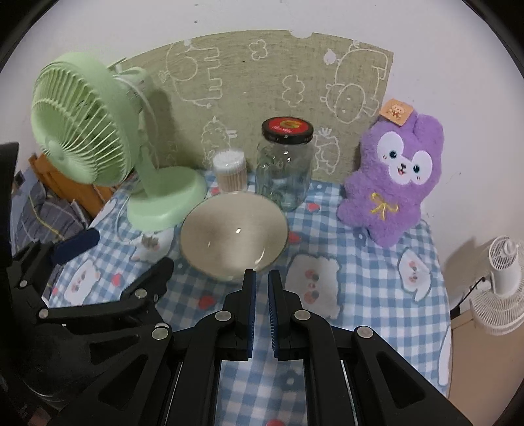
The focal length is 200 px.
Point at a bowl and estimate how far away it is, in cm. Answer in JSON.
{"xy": [233, 236], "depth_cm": 27.1}
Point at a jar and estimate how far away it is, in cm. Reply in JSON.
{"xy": [285, 163], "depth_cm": 26.3}
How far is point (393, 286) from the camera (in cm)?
24.0
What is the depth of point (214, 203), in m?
0.26
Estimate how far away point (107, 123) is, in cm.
13.7
